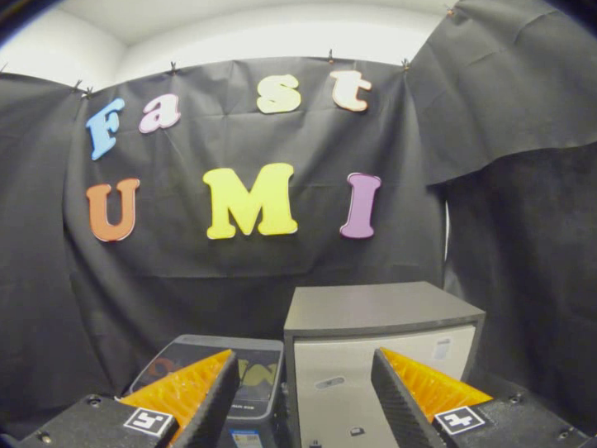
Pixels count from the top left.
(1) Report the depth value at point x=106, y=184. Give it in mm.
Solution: 861 mm
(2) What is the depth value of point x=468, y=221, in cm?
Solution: 83.0 cm
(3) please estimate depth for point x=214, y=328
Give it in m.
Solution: 0.868 m
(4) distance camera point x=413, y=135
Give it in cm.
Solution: 92.6 cm
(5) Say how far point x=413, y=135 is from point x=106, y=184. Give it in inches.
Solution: 48.7 in
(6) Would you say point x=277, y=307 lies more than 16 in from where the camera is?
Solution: Yes
